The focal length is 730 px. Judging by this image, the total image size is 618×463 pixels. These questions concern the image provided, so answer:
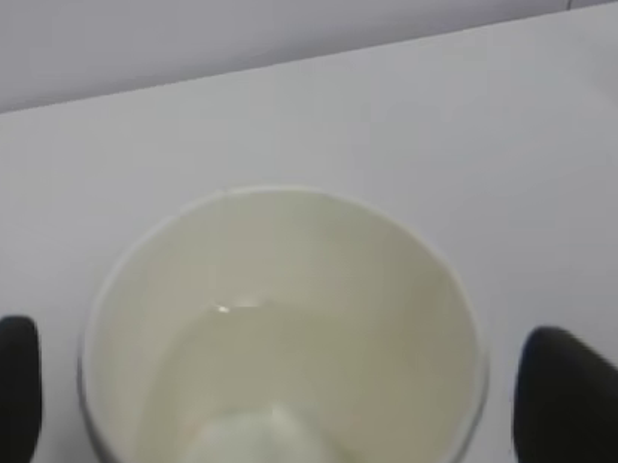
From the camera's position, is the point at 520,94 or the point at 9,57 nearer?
the point at 9,57

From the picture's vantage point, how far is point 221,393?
19.6 centimetres

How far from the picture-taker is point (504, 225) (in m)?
0.287

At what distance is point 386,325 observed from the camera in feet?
0.522

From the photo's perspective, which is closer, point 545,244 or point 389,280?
point 389,280

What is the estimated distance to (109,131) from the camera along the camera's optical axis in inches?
12.47

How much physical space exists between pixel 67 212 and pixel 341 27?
0.197 metres

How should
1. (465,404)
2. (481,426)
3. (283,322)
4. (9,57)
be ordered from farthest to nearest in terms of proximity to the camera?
(9,57) > (481,426) > (283,322) > (465,404)

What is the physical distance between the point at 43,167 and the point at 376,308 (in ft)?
0.607

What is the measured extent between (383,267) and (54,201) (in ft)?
0.544

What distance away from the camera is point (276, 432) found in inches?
8.07

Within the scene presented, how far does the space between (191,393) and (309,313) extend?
1.52 inches

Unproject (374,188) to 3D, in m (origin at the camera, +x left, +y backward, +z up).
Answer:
(-0.027, -0.299, 0.018)

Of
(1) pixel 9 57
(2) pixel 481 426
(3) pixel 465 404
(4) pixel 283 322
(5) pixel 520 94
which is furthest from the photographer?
(5) pixel 520 94

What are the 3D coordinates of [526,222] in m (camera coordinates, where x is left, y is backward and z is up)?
(-0.084, -0.289, 0.004)

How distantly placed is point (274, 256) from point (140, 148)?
160 mm

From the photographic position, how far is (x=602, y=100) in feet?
1.225

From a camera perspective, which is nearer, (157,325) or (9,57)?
(157,325)

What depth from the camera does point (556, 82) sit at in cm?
38.4

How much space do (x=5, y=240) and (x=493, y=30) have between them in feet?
1.000

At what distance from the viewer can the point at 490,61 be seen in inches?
15.75

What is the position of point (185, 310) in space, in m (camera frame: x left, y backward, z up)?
(0.028, -0.166, -0.018)

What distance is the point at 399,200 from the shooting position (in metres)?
0.293
